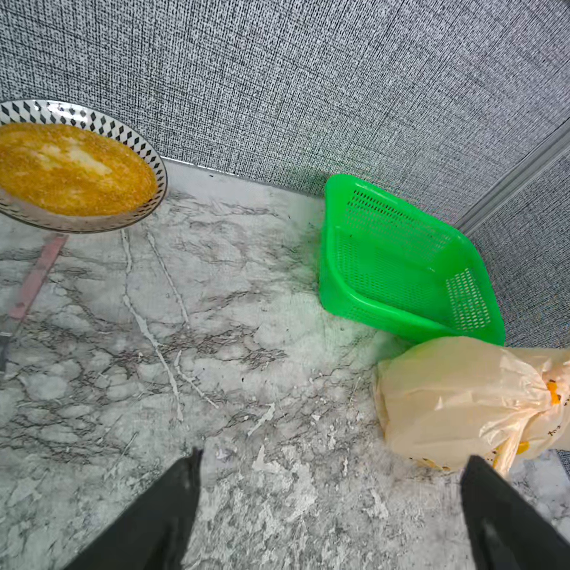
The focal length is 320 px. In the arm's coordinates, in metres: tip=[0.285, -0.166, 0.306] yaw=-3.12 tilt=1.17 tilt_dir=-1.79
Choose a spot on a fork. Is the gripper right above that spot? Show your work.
Fork: pixel (5, 335)
Going straight down, the gripper lands at: (171, 518)
Error right in the picture ≈ -0.187 m
Error up in the picture ≈ 0.133 m
Picture right, in the arm's axes = (cos(yaw), sin(yaw)) = (cos(-3.12), sin(-3.12)) = (-1.000, -0.022)
Picture up, in the arm's axes = (-sin(yaw), cos(yaw)) = (0.022, -1.000)
Move = error right × picture right + error up × picture up = -0.187 × (-1.000, -0.022) + 0.133 × (0.022, -1.000) = (0.190, -0.129) m
New position = tip + move = (0.285, -0.166) + (0.190, -0.129) = (0.475, -0.295) m
Length of the move = √(0.190² + (-0.129)²) = 0.230 m
Lined up (within 0.02 m)? 0.230 ≥ 0.02, so no
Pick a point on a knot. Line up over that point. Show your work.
Knot: pixel (544, 392)
Going straight down, the gripper lands at: (171, 518)
Error right in the picture ≈ 0.302 m
Error up in the picture ≈ 0.099 m
Picture right, in the arm's axes = (cos(yaw), sin(yaw)) = (cos(-3.12), sin(-3.12)) = (-1.000, -0.022)
Picture up, in the arm's axes = (-sin(yaw), cos(yaw)) = (0.022, -1.000)
Move = error right × picture right + error up × picture up = 0.302 × (-1.000, -0.022) + 0.099 × (0.022, -1.000) = (-0.300, -0.106) m
New position = tip + move = (0.285, -0.166) + (-0.300, -0.106) = (-0.015, -0.272) m
Length of the move = √((-0.300)² + (-0.106)²) = 0.318 m
Already lined up (within 0.02 m)? 0.318 ≥ 0.02, so no
